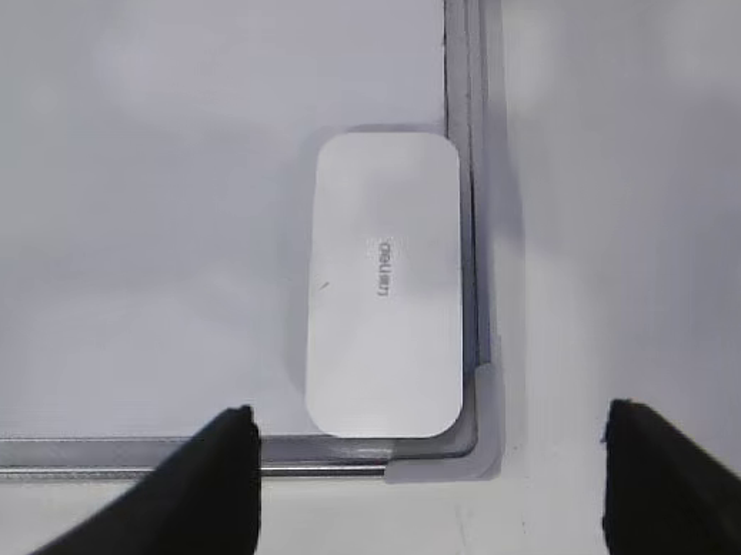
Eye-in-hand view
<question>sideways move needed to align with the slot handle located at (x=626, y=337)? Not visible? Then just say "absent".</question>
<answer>absent</answer>
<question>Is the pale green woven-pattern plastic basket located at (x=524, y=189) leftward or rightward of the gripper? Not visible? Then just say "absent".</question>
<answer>absent</answer>
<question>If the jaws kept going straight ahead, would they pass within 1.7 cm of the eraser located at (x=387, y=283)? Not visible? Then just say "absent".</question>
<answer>Nope.</answer>
